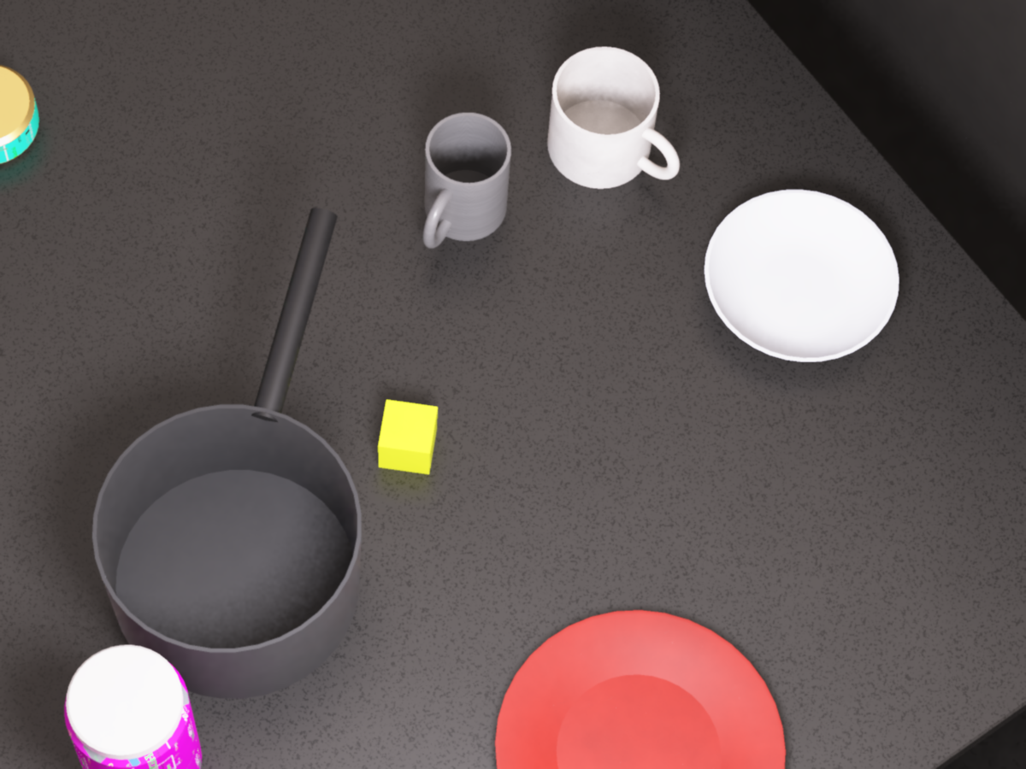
**Question:** How far back from the lens is the bowl at (801, 275) (m)? Use a full sentence.
**Answer:** Seen from the camera, the bowl at (801, 275) lies at a depth of 2.10 metres.

**Question:** In the actual world, the bowl at (801, 275) is how far from the cube at (408, 437) (m)? Use a full sentence.
**Answer:** From the bowl at (801, 275) to the cube at (408, 437) it is 0.37 metres.

**Question:** What's the distance to the surface at (800, 361) from the camera position (m)? Use a full sentence.
**Answer:** The surface at (800, 361) is at a depth of 2.04 metres.

**Question:** Depth to the mug at (465, 161), please. Report lengths in m. Use a full sentence.
**Answer:** The distance from the camera to the mug at (465, 161) comes out to 2.12 metres.

**Question:** What's the camera depth reading for the cube at (408, 437) (m)? Use a full sentence.
**Answer:** From the lens, the cube at (408, 437) is about 1.99 metres away.

**Question:** Let me know the depth of the surface at (815, 237). Report lengths in m. Use a full sentence.
**Answer:** As far as I can tell, the surface at (815, 237) is 2.12 metres from the camera.

